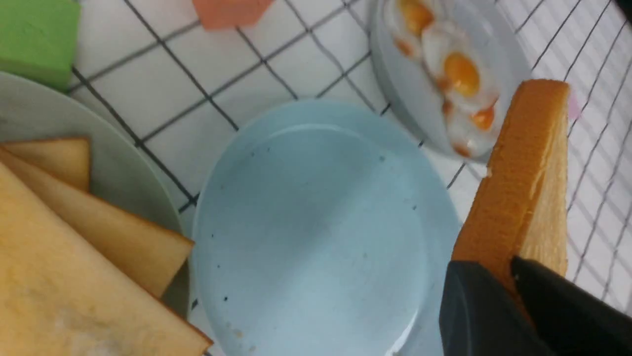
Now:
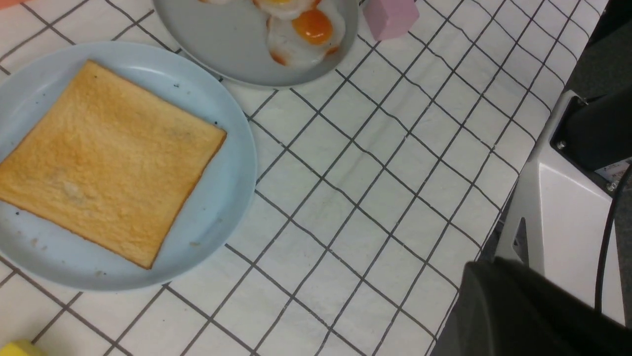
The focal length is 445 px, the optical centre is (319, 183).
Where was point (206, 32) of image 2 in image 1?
[404, 98]
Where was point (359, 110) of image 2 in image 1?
hidden
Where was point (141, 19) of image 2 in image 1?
[350, 69]
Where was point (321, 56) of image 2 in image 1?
[492, 143]
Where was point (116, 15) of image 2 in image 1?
[326, 62]
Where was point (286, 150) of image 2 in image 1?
hidden
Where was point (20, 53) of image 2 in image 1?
[235, 87]
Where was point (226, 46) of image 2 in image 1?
[420, 118]
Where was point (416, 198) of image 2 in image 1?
hidden
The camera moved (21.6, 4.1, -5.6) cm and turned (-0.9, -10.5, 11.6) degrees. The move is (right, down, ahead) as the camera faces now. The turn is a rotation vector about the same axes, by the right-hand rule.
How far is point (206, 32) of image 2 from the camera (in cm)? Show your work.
Same point in image 1: (404, 98)
Lens distortion: small
Corrected for the turn = (404, 98) rotated by (0.9, 10.5, -11.6) degrees = (471, 62)
Shift in x = 471 − 206 = 265 px
Pixels from centre = 471 − 319 = 152 px
Depth = (focal length × move right − pixels from centre × move ahead) / shift = (445 × 21.6 − 152 × (-5.6)) / 265 = (9612 − (-851.2)) / 265 = 10463.2 / 265 = 39.5 cm
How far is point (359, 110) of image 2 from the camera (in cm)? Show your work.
Same point in image 1: hidden, so can't triangulate
Estimated depth ≈ 42.4 cm
